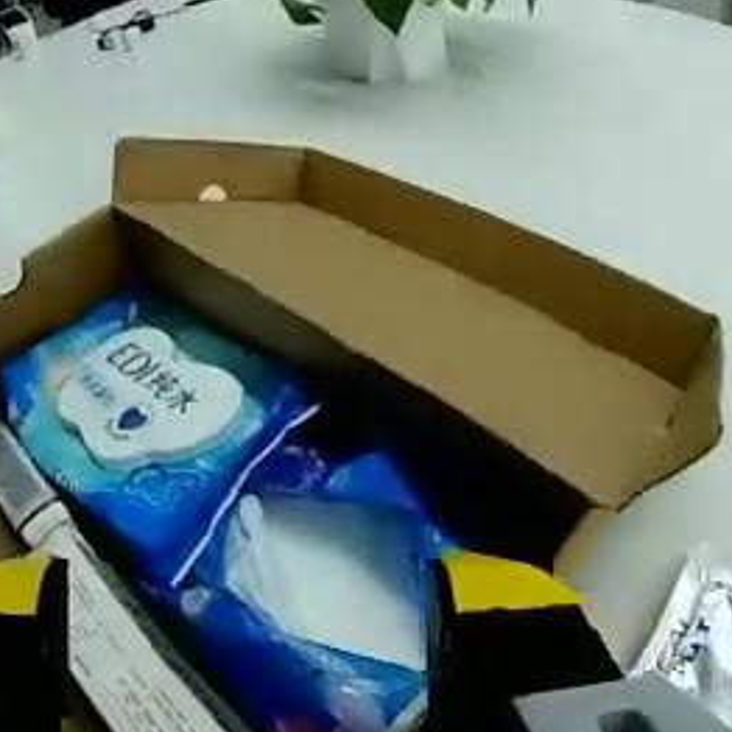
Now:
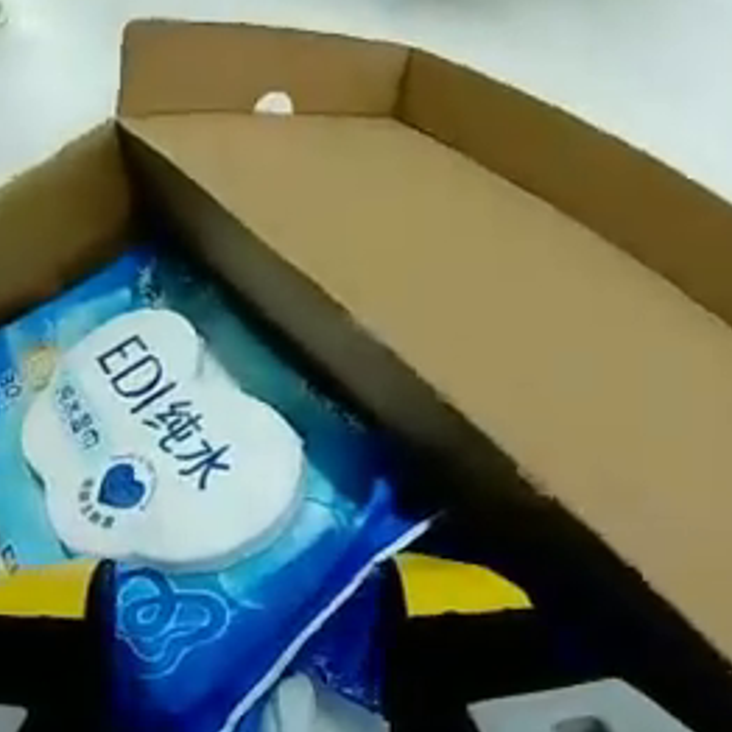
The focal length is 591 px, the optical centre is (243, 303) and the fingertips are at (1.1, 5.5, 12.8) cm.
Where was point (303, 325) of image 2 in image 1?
[239, 314]
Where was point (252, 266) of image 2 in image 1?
[212, 293]
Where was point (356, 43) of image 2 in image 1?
[272, 149]
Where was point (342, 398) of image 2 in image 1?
[267, 354]
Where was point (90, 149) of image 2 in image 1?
[95, 223]
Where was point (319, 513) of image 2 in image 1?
[255, 422]
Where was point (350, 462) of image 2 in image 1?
[271, 386]
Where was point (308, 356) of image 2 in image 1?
[247, 337]
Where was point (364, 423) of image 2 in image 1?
[280, 365]
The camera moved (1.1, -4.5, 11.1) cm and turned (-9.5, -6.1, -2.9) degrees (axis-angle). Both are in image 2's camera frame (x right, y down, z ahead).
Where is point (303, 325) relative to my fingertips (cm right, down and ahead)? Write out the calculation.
Match in image 1: (239, 314)
Lens distortion: small
Without the rotation = (239, 314) rotated by (9.5, 6.1, 2.9) degrees = (304, 217)
Shift in y = 217 - 325 = -108 px
Pixels from centre = 217 - 303 = -86 px
Depth = (focal length * move down - pixels from centre * move ahead) / shift = (591 * (-4.5) - (-86) * 11.1) / (-108) = (-2659.5 - (-954.6)) / (-108) = -1704.9 / (-108) = 15.8 cm
Right of the camera = (x - centre x) * depth / focal length = (303 - 243) * 15.8 / 591 = 1.6 cm
Down from the camera = (y - centre y) * depth / focal length = (325 - 303) * 15.8 / 591 = 0.6 cm
Offset = (right, down, depth) - fingertips = (1.6, 0.6, 15.8) - (1.1, 5.5, 12.8) = (0.5, -4.9, 3.0) cm
Is that point where the fingertips would close? no
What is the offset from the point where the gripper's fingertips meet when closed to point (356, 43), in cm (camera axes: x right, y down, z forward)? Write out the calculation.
Match in image 1: (272, 149)
Lens distortion: too large to triangulate
Depth by eye ~ 25.4 cm
Right of the camera ~ 5.3 cm
Down from the camera ~ -12.2 cm
Offset = (right, down, depth) - fingertips = (5.3, -12.2, 25.4) - (1.1, 5.5, 12.8) = (4.2, -17.7, 12.6) cm
Is that point where the fingertips would close? no
